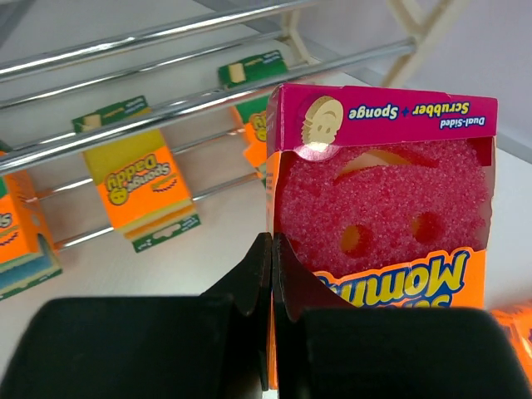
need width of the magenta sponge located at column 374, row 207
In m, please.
0.053 m
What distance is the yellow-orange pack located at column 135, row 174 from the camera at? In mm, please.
288 mm from the camera.
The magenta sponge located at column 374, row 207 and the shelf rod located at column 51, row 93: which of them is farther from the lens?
The shelf rod is the more distant one.
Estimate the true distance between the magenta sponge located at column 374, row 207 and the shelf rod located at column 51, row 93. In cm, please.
I'd say 38.6 cm.
